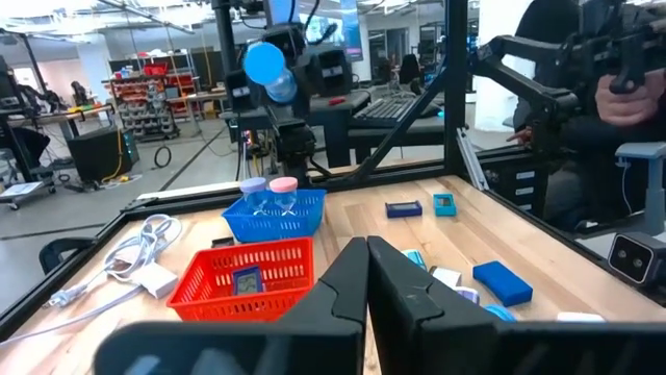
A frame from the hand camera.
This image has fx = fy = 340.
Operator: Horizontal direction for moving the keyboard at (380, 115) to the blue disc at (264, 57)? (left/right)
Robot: left
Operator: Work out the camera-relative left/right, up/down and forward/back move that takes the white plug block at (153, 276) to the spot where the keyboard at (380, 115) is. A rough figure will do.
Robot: right: 16 inches, up: 14 inches and forward: 24 inches
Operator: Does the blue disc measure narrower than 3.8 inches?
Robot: yes
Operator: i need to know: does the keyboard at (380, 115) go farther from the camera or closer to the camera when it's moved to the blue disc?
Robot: closer
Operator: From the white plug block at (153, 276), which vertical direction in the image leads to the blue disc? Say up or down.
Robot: up
